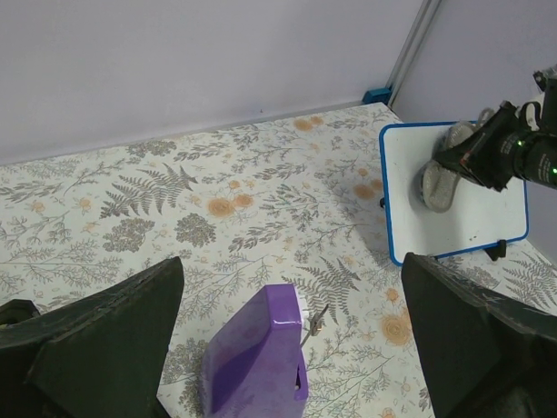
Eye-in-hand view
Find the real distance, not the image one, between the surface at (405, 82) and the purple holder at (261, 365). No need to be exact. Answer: 810 millimetres
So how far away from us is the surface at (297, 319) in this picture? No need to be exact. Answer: 294 millimetres
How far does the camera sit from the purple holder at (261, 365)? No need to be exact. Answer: 318 millimetres
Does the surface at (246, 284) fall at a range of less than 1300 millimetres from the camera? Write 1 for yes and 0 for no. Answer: 1
